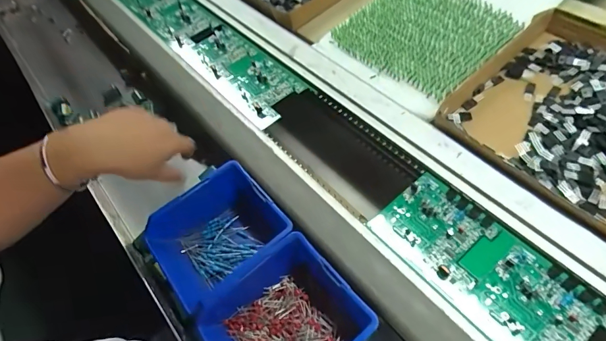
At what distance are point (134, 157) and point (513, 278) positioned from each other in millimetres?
385

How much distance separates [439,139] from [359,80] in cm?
13.9

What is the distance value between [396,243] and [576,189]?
0.190m

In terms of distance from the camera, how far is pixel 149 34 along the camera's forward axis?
635mm

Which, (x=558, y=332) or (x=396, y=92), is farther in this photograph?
(x=396, y=92)

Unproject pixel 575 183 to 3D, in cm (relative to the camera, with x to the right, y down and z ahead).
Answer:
(27.7, 1.4, 37.4)

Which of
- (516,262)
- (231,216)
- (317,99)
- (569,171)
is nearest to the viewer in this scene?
(516,262)

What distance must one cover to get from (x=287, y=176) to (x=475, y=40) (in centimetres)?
32.0

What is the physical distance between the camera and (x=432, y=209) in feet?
1.258

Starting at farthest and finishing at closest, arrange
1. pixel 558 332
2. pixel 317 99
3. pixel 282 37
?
pixel 282 37, pixel 317 99, pixel 558 332

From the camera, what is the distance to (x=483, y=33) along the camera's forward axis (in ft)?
1.657

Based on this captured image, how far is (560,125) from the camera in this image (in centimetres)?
41.0

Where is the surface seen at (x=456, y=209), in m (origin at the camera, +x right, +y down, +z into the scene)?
(0.158, 0.041, 0.382)

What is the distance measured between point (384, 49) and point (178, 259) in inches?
15.36

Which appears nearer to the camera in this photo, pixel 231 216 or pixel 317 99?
pixel 231 216

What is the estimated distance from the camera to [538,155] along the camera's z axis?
0.395 m

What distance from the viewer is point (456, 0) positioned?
54.4cm

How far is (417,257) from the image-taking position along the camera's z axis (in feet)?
1.168

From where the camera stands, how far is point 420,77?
485mm

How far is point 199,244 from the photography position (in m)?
0.438

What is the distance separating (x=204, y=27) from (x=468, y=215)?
0.538m

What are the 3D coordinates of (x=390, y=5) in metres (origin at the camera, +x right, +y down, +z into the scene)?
(0.136, -0.257, 0.574)
